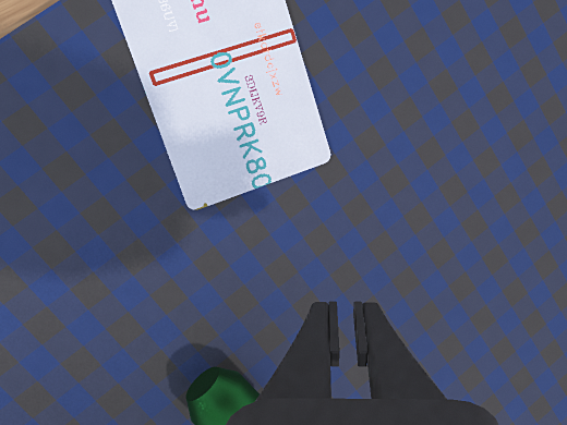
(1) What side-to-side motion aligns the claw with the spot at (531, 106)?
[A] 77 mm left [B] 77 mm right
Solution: B
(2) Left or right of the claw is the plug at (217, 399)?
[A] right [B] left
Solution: B
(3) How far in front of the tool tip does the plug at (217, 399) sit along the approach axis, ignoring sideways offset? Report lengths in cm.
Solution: 0.6 cm
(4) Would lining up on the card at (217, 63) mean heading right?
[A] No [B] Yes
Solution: A
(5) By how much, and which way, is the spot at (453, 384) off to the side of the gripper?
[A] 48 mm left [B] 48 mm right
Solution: B
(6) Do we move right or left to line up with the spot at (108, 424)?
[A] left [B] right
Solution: A
